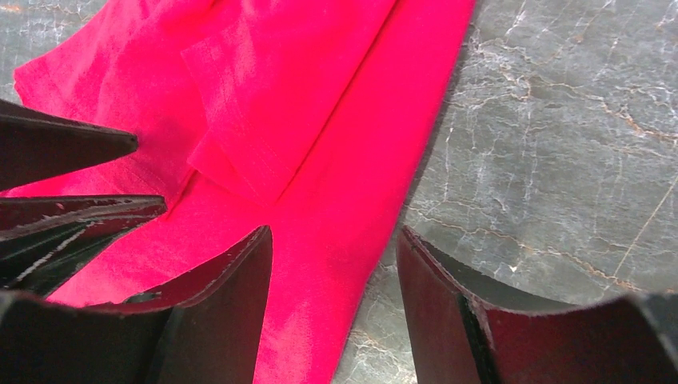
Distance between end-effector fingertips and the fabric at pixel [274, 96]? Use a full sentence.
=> Measured at the fingertips, my distance to the fabric is 0.073 meters.
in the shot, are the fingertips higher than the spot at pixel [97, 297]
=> Yes.
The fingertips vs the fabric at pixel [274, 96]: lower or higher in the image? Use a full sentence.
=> In the image, the fingertips appear lower than the fabric at pixel [274, 96].
